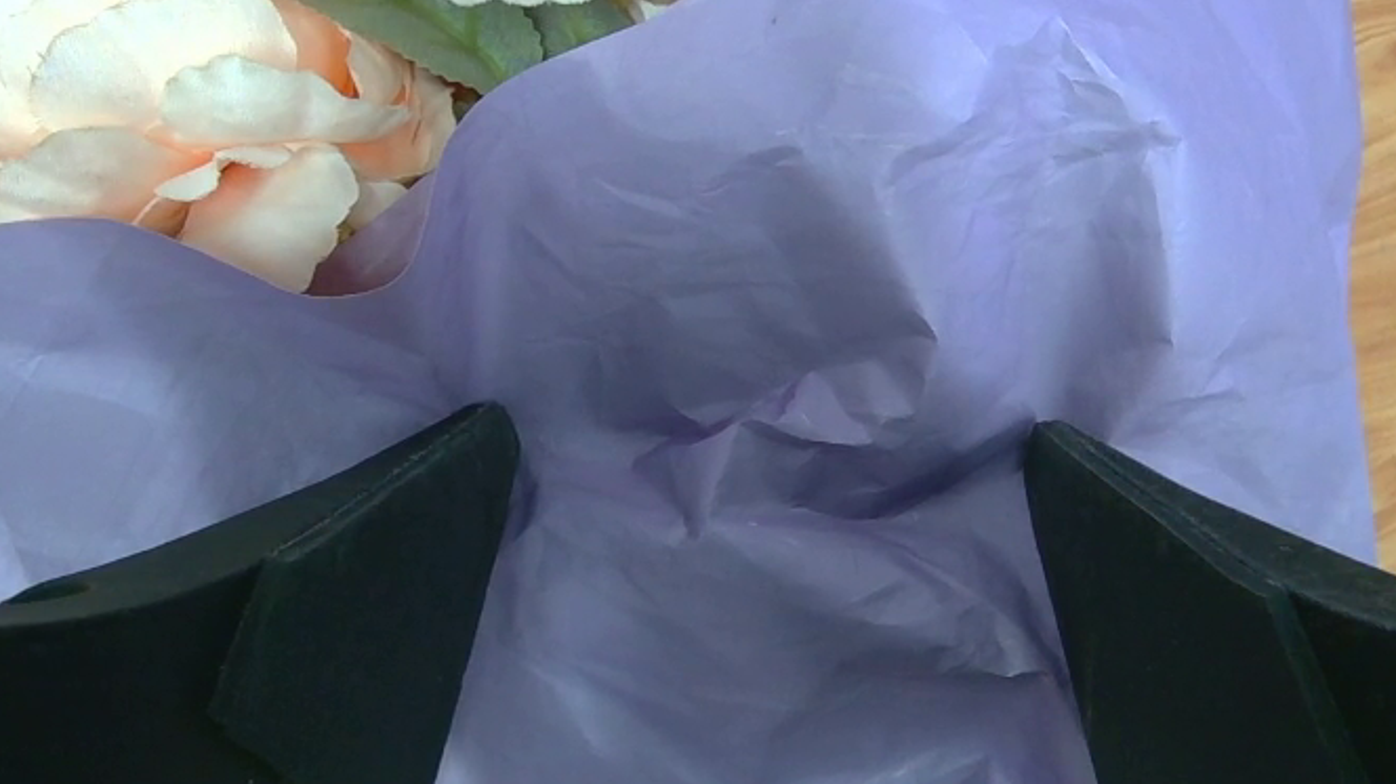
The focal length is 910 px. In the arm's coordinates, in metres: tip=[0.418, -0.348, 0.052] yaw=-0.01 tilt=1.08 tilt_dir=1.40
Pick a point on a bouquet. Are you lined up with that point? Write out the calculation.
Bouquet: pixel (766, 143)
Spot straight below the gripper: (762, 433)
Offset right in the image ≈ -0.011 m
Offset up in the image ≈ 0.035 m
Image right, in the arm's axes = (cos(yaw), sin(yaw)) = (cos(-0.01), sin(-0.01)) = (1.000, -0.010)
Image up, in the arm's axes = (-sin(yaw), cos(yaw)) = (0.010, 1.000)
Move = offset right × image right + offset up × image up = -0.011 × (1.000, -0.010) + 0.035 × (0.010, 1.000) = (-0.011, 0.035) m
Target = tip + move = (0.418, -0.348) + (-0.011, 0.035) = (0.407, -0.313) m
Distance to move = √((-0.011)² + 0.035²) = 0.037 m
Lined up (within 0.02 m)? 0.037 ≥ 0.02, so no
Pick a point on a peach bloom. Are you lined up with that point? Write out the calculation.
Peach bloom: pixel (165, 101)
Spot straight below the gripper: (762, 433)
Offset right in the image ≈ -0.086 m
Offset up in the image ≈ 0.039 m
Image right, in the arm's axes = (cos(yaw), sin(yaw)) = (cos(-0.01), sin(-0.01)) = (1.000, -0.010)
Image up, in the arm's axes = (-sin(yaw), cos(yaw)) = (0.010, 1.000)
Move = offset right × image right + offset up × image up = -0.086 × (1.000, -0.010) + 0.039 × (0.010, 1.000) = (-0.086, 0.040) m
Target = tip + move = (0.418, -0.348) + (-0.086, 0.040) = (0.332, -0.308) m
Distance to move = √((-0.086)² + 0.040²) = 0.095 m
Lined up (within 0.02 m)? 0.095 ≥ 0.02, so no
